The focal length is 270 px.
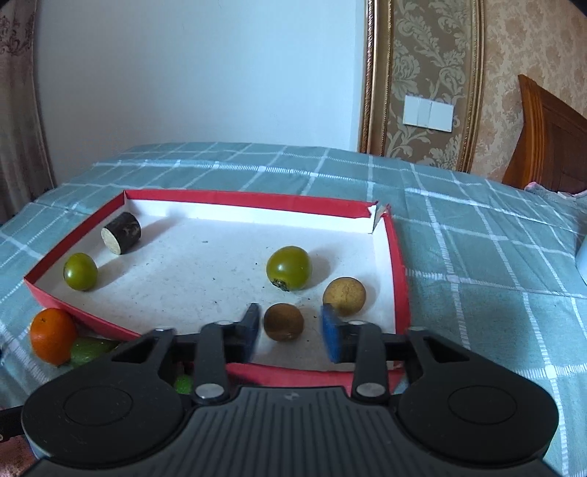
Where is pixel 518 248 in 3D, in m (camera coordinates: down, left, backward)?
(0.006, -0.301, -0.271)

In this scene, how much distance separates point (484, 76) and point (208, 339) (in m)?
1.055

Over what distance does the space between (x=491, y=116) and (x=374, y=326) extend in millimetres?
1036

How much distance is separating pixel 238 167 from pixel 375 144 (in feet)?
1.508

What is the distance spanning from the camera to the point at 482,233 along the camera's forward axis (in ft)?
0.985

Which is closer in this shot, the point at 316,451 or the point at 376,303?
the point at 316,451

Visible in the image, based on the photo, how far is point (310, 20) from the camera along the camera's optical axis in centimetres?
60.8

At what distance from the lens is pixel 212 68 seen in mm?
693

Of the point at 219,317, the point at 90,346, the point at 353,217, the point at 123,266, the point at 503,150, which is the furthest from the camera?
the point at 503,150

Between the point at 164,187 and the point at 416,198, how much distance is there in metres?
0.388

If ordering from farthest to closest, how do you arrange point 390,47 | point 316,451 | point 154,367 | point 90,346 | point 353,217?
1. point 390,47
2. point 353,217
3. point 90,346
4. point 154,367
5. point 316,451

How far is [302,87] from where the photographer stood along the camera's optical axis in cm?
73.1

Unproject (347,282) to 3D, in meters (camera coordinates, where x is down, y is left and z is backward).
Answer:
(0.027, -0.039, -0.187)

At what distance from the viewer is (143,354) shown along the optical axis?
0.075m

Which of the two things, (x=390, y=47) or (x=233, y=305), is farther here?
(x=390, y=47)

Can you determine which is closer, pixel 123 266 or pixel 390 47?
pixel 123 266

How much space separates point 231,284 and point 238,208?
0.341ft

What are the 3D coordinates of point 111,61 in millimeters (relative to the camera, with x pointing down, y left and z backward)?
(-631, 621, -636)

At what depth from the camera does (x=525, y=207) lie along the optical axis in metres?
0.387

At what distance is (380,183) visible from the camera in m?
0.411

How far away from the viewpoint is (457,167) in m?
0.769

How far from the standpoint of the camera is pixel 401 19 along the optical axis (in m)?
0.526

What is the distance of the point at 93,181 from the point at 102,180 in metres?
0.026
